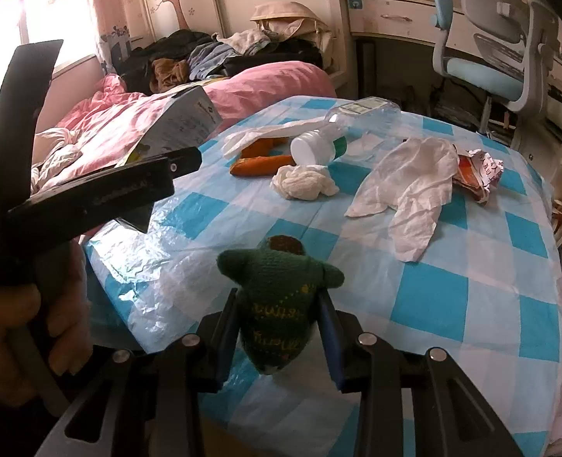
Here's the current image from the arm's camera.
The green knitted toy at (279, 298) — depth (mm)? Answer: Roughly 101 mm
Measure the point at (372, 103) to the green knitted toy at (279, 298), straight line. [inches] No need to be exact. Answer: Roughly 11 in
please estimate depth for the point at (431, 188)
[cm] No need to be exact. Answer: Roughly 18 cm
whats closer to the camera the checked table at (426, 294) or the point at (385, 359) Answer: The point at (385, 359)
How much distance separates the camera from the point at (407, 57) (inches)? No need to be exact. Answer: Roughly 39 in
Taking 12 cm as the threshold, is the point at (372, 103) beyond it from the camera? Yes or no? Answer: Yes
